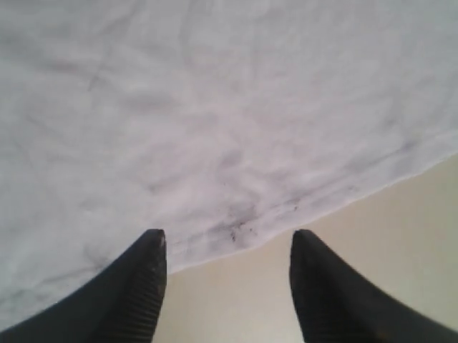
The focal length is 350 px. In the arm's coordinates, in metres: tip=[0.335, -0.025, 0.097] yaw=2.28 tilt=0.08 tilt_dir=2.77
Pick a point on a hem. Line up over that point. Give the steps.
Hem: at (286, 211)
Where the gripper would land: (214, 146)
Gap right in the picture ≈ 0.055 m
Gap up in the picture ≈ -0.048 m
Picture right, in the arm's axes = (cos(yaw), sin(yaw)) = (cos(2.28), sin(2.28)) = (-0.651, 0.759)
Picture up, in the arm's axes = (-sin(yaw), cos(yaw)) = (-0.759, -0.651)
Move = gap right · picture right + gap up · picture up = 0.055 · (-0.651, 0.759) + (-0.048) · (-0.759, -0.651) = (0.001, 0.073) m
Target = tip + move = (0.335, -0.025) + (0.001, 0.073) = (0.336, 0.048) m
Length of the move = √(0.001² + 0.073²) = 0.073 m
Already lined up (within 0.02 m)? 0.073 ≥ 0.02, so no
